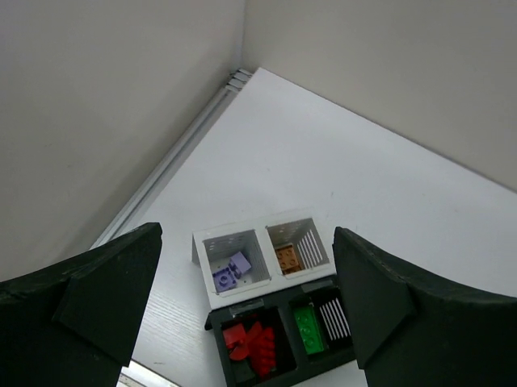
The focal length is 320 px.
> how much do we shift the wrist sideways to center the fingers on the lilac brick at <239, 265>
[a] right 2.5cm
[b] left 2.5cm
[b] left 2.5cm
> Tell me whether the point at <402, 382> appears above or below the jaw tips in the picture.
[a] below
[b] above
[a] below
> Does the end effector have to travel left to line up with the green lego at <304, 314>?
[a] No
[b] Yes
[a] No
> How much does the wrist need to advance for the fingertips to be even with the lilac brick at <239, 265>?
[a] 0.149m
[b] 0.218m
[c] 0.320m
[a] 0.149m
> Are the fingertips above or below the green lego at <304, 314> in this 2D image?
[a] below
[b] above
[b] above
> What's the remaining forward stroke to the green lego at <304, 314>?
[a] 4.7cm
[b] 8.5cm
[b] 8.5cm
